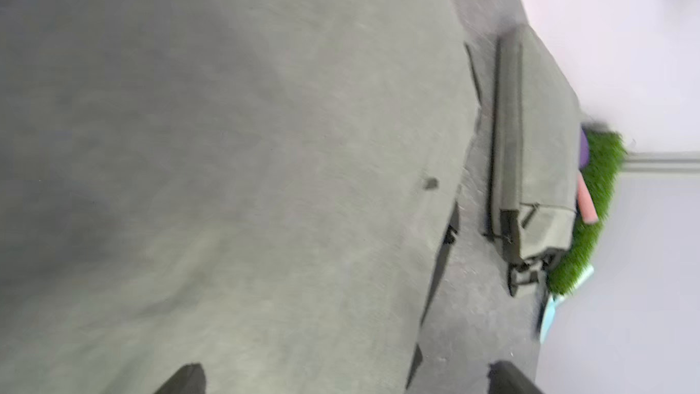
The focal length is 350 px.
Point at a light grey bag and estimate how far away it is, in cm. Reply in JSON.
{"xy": [538, 113], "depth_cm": 45.3}
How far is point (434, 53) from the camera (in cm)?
27.3
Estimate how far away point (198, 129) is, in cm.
13.6
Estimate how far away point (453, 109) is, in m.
0.305
